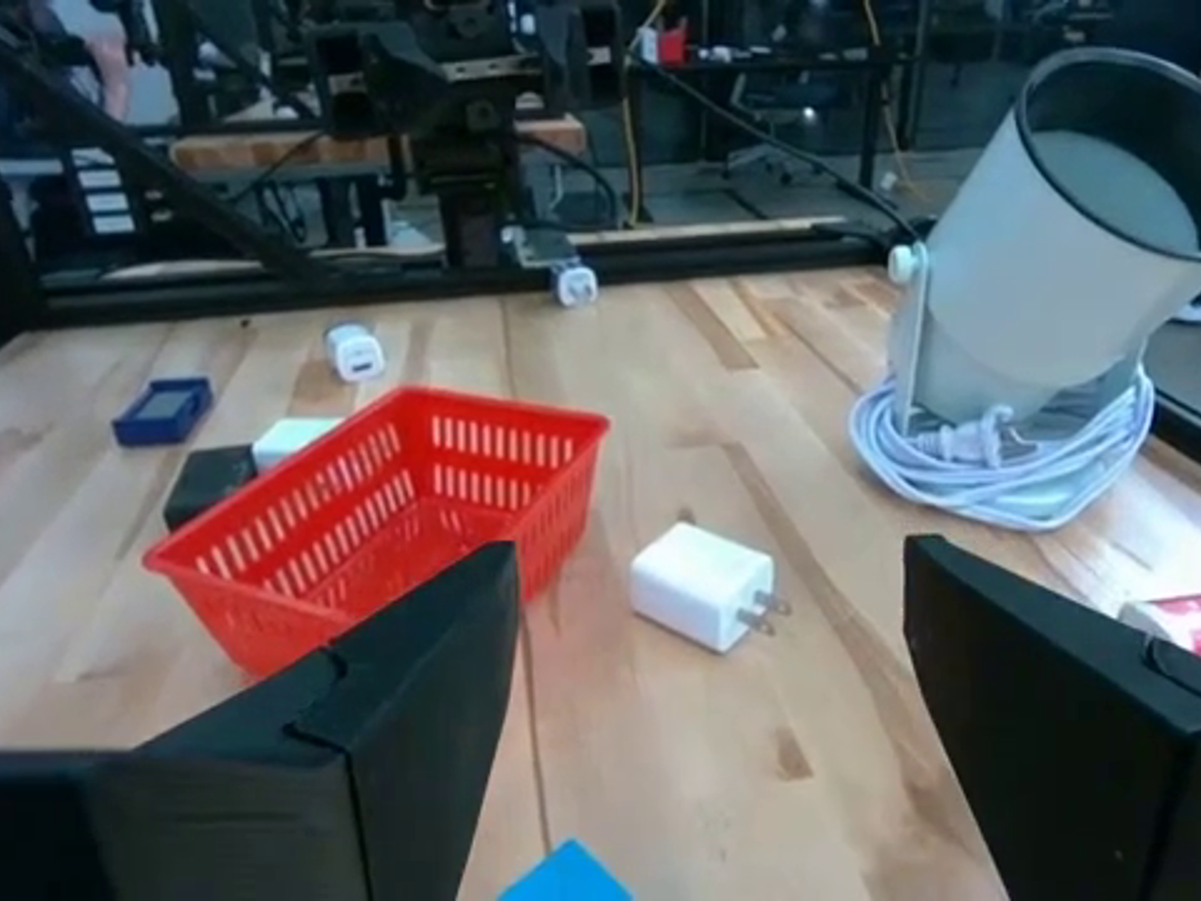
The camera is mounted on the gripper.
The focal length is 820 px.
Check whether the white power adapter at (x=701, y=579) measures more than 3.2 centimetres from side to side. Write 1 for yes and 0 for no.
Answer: 1
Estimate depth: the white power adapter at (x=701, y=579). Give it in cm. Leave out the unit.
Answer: 31.0
